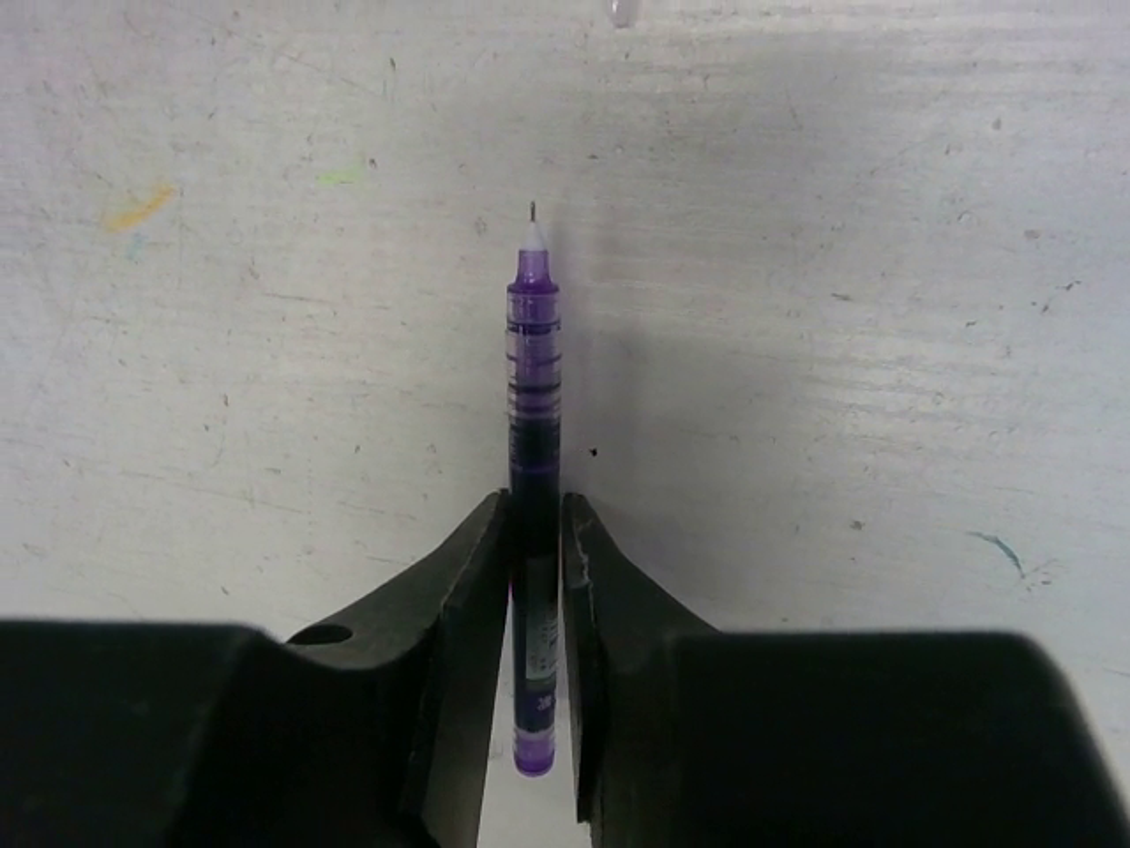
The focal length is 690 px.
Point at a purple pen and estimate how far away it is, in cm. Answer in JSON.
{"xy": [532, 295], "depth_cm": 11.9}
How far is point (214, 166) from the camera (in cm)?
14.0
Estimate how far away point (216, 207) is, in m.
0.14
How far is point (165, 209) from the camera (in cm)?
14.6
